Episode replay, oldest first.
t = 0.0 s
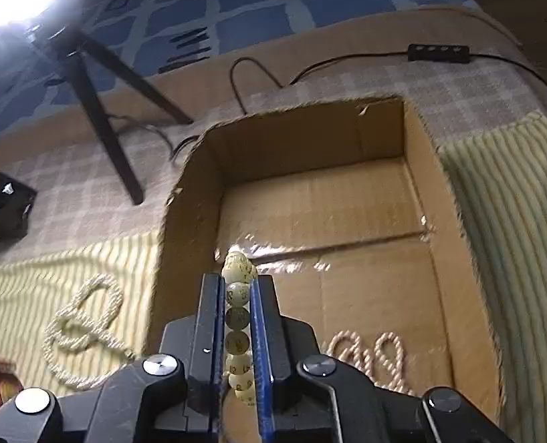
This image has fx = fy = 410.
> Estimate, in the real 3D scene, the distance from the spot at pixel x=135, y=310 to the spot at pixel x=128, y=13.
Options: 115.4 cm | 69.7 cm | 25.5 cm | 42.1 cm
69.7 cm
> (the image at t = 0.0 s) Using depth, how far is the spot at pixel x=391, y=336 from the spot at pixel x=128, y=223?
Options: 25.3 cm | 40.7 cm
25.3 cm
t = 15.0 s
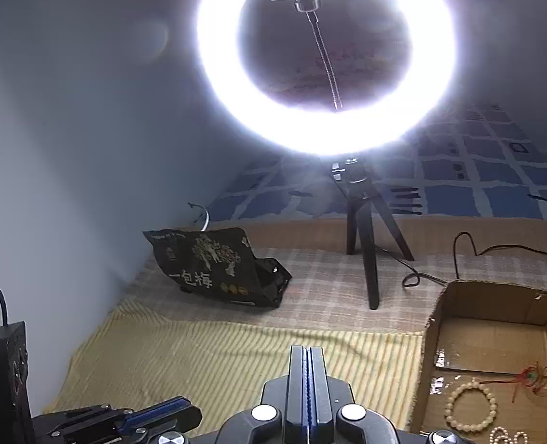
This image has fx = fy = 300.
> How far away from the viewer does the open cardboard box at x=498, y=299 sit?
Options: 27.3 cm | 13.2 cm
27.3 cm
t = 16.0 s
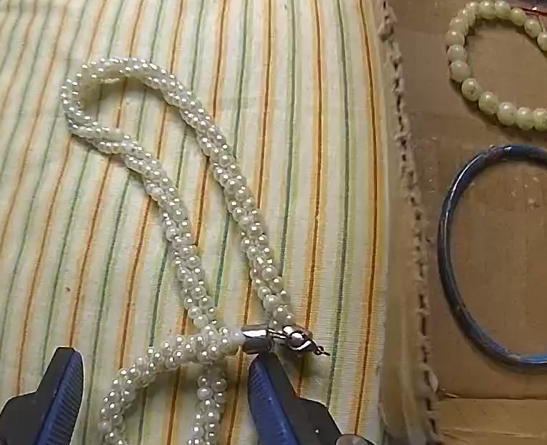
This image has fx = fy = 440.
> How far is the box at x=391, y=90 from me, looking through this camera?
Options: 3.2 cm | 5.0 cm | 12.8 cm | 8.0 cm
8.0 cm
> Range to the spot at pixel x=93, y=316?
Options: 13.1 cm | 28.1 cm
13.1 cm
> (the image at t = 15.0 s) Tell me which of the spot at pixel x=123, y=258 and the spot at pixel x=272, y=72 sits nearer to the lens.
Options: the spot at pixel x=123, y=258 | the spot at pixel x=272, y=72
the spot at pixel x=272, y=72
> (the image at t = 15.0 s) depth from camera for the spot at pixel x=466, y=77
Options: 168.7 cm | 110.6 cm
110.6 cm
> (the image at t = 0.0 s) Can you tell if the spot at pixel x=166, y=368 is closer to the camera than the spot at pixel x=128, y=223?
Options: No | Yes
Yes
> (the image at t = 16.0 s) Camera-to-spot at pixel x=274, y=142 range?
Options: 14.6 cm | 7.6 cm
14.6 cm
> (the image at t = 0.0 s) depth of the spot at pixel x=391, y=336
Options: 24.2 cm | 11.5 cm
24.2 cm
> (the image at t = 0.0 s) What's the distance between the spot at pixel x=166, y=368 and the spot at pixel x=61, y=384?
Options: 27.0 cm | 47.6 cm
27.0 cm
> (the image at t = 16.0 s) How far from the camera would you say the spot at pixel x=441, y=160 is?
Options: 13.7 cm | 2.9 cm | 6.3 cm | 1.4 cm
13.7 cm
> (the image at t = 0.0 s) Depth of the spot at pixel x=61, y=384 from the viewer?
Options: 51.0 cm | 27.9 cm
27.9 cm
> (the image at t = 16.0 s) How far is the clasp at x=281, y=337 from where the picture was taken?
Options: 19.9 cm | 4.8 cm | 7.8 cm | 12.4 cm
12.4 cm
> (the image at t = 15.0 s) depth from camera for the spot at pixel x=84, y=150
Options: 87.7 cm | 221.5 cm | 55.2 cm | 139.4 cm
55.2 cm
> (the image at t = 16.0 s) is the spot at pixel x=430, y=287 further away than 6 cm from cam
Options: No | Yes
Yes
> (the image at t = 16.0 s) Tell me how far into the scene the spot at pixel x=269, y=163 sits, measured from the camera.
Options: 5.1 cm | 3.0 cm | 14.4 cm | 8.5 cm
14.4 cm
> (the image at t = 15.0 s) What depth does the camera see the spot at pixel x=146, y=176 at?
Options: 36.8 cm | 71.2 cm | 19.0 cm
71.2 cm
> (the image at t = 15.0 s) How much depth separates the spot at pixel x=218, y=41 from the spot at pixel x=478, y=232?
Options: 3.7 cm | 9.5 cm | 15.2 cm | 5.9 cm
15.2 cm
